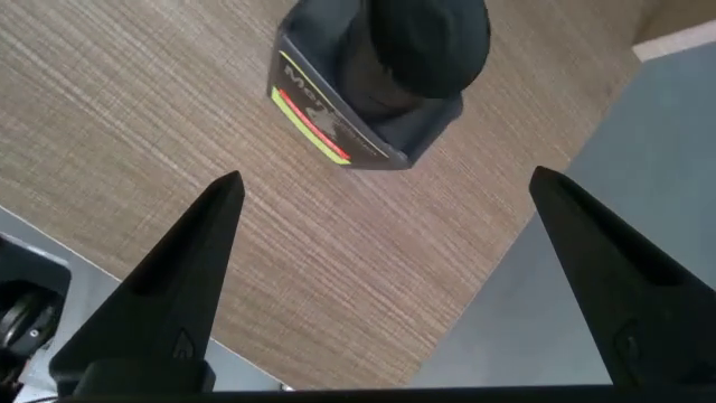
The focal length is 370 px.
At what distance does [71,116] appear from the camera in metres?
0.169

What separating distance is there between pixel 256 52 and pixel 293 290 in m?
0.133

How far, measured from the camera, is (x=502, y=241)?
0.253 m

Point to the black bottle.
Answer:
[375,77]

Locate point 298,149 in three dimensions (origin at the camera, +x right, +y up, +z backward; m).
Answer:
(-0.033, 0.027, -0.203)

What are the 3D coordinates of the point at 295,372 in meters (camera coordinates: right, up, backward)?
(-0.037, -0.104, -0.217)

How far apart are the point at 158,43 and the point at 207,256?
140mm

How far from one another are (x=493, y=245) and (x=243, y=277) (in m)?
0.166

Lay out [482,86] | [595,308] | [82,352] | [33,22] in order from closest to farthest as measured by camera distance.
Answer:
[82,352] → [595,308] → [33,22] → [482,86]

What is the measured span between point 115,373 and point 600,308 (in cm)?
10.3

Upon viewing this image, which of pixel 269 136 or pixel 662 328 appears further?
pixel 269 136

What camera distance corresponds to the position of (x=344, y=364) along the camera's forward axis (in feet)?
0.742

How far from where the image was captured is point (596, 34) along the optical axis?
0.867ft

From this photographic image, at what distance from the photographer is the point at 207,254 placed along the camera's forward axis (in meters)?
0.091

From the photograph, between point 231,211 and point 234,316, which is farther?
point 234,316

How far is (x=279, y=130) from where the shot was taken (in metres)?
0.199

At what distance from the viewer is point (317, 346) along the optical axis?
21.9cm

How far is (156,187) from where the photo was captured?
0.600 feet
